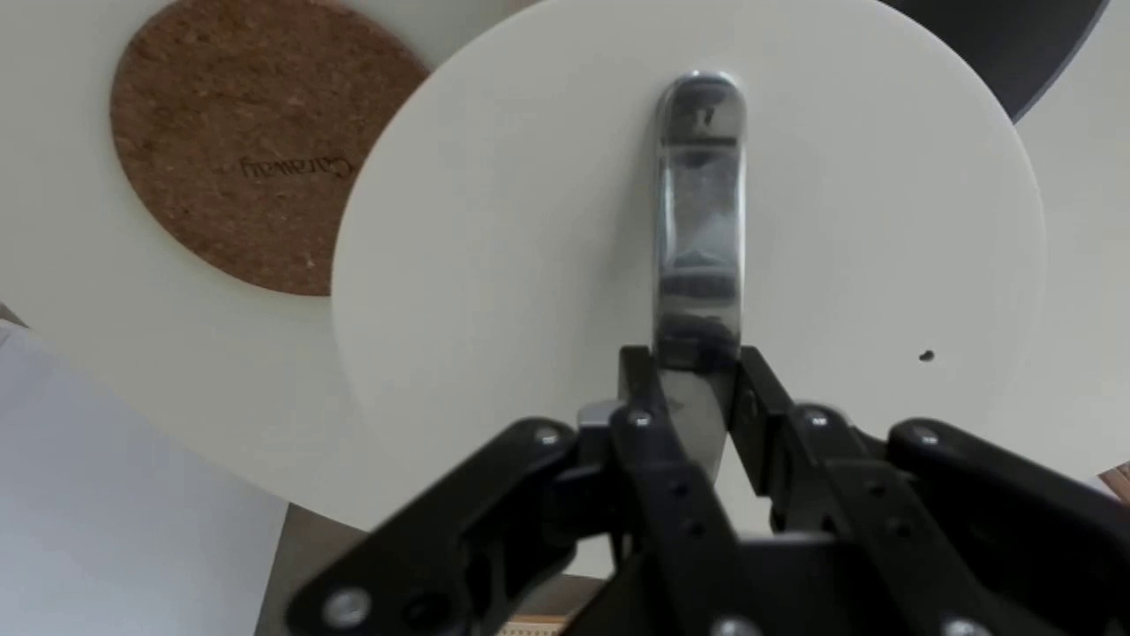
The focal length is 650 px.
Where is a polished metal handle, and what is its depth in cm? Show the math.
Location: (700, 223)
Edges: (656, 273), (742, 275)
Span in the image = sqrt((742 - 656)^2 + (275 - 273)^2) = 86 px
Actual span ≈ 2.2 cm
Distance = focal length * actual span / span in the image = 650 * 2.2 / 86 = 16.6 cm
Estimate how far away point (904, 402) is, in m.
0.207
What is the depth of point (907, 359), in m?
0.201
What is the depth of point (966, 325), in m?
0.196
